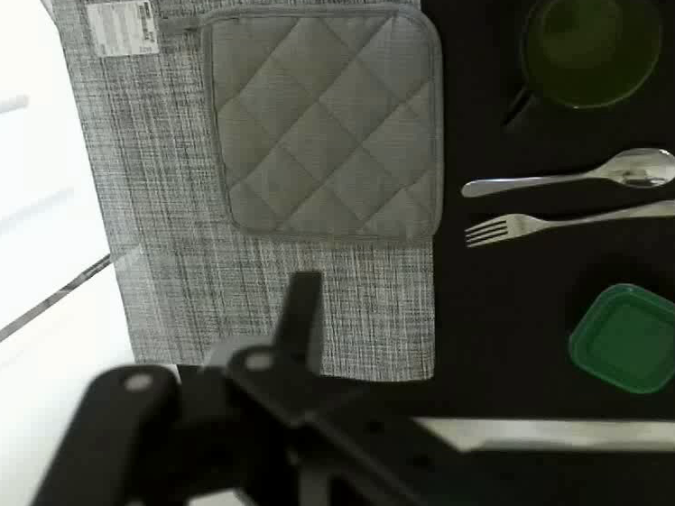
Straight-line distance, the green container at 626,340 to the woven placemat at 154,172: 0.451 metres.
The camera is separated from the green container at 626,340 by 0.554 metres.
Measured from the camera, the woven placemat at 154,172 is 0.633 metres away.
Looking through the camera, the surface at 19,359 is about 0.999 metres away.
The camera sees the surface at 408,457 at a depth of 0.086 metres.
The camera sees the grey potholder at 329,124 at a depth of 0.574 metres.
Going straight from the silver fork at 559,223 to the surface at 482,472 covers 0.510 metres.
